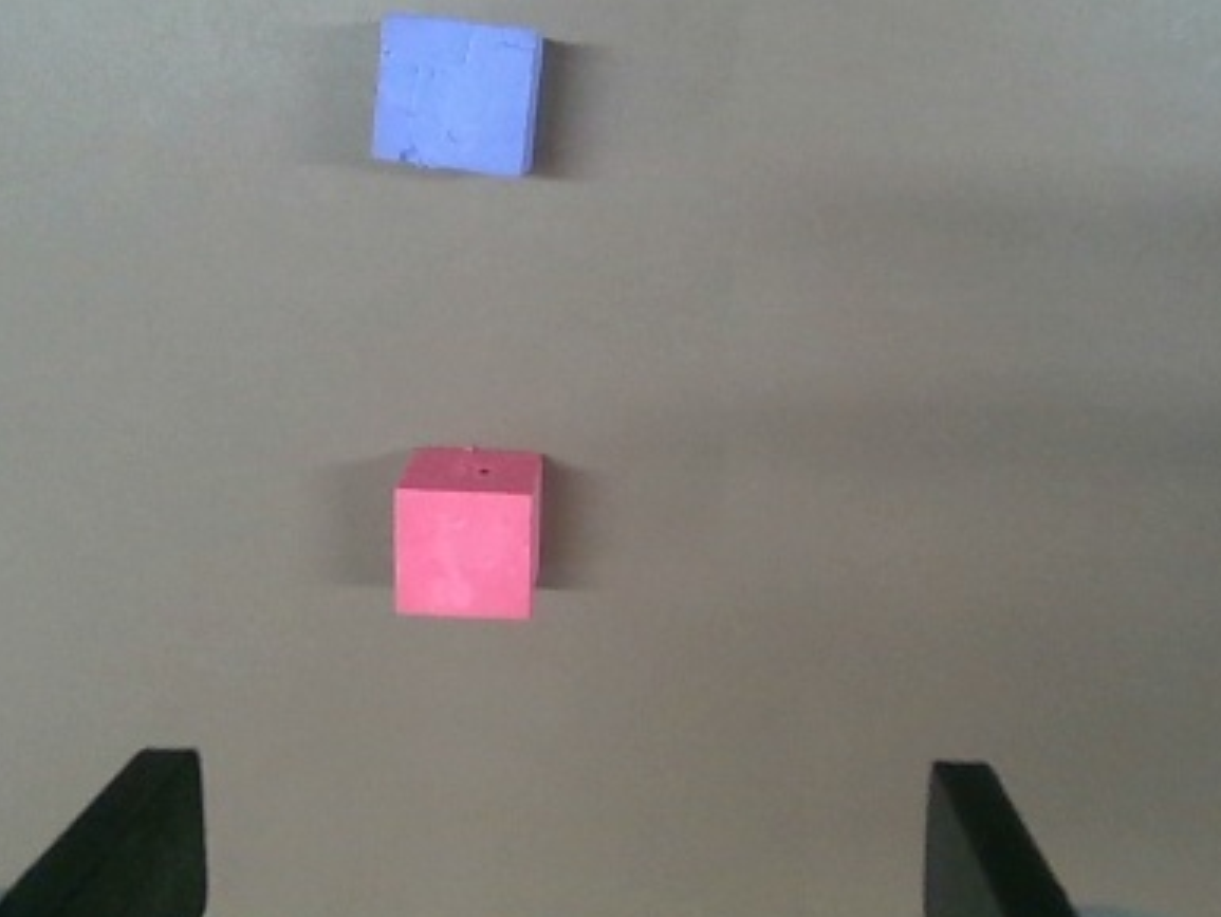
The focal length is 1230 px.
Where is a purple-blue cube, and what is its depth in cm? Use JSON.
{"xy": [455, 99], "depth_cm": 49.5}
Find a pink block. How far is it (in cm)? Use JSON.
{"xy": [467, 502], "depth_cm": 53.4}
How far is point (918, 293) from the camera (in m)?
0.575
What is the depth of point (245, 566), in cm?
60.0
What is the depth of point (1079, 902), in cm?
65.2
